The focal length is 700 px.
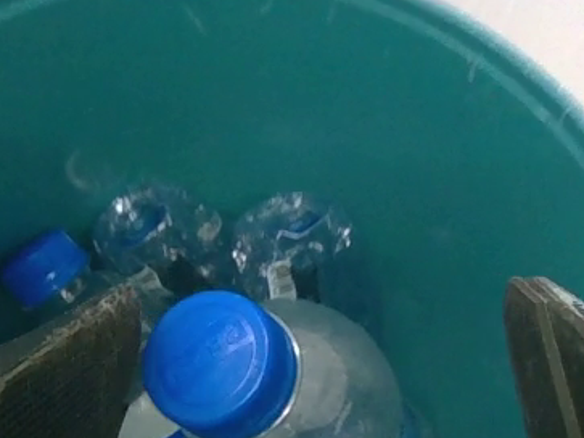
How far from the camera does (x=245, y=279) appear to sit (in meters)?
0.32

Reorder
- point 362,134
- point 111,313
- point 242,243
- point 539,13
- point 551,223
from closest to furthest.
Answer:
point 111,313 < point 551,223 < point 362,134 < point 242,243 < point 539,13

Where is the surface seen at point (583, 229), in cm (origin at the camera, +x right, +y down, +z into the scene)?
(10.1, 0.4, 23.1)

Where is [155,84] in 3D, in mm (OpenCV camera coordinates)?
(-53, -54, 281)

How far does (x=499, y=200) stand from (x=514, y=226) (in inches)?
0.46

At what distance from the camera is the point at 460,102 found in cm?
26.0

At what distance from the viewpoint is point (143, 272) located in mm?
312

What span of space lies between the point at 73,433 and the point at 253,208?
215 mm

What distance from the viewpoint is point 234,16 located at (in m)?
0.27

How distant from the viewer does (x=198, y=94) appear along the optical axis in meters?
0.29

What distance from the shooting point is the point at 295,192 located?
1.063 feet

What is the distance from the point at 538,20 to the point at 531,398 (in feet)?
1.16

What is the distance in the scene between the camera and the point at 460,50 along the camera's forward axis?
9.84 inches

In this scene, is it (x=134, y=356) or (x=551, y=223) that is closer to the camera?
(x=134, y=356)

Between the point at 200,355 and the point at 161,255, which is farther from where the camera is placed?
the point at 161,255

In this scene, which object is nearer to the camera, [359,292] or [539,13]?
[359,292]

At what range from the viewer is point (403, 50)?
26.4cm

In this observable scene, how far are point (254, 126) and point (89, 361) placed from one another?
19.6 cm

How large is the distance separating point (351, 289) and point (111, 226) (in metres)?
0.11

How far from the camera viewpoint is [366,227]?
31.9cm

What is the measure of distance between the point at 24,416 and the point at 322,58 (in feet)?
0.68

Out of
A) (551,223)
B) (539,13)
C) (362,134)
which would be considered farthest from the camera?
(539,13)

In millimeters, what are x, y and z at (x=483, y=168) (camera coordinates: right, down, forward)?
(76, -20, 266)
